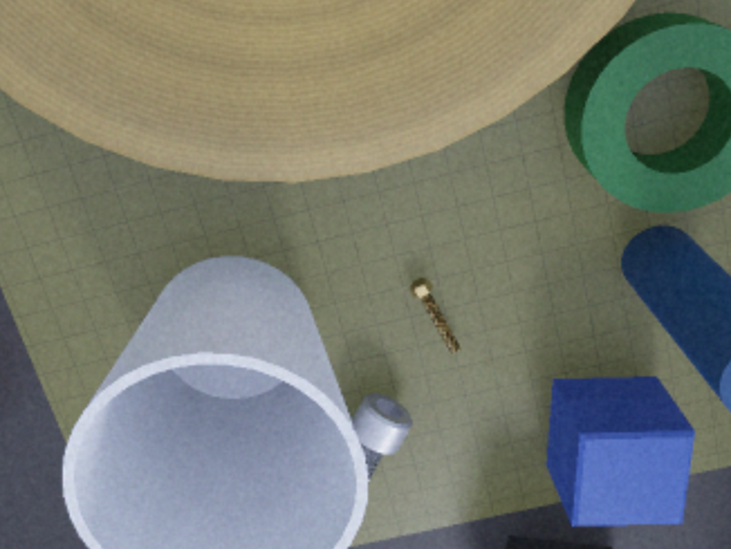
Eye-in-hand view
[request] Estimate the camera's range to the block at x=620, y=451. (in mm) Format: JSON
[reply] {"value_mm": 312}
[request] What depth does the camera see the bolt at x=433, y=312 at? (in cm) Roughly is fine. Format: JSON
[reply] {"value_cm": 32}
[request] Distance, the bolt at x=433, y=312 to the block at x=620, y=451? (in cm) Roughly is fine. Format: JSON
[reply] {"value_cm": 7}
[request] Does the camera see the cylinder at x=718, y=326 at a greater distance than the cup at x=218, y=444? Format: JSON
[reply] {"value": false}
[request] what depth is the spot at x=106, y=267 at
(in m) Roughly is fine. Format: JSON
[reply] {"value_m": 0.31}
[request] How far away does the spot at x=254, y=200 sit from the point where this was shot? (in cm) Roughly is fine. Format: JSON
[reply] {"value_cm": 31}
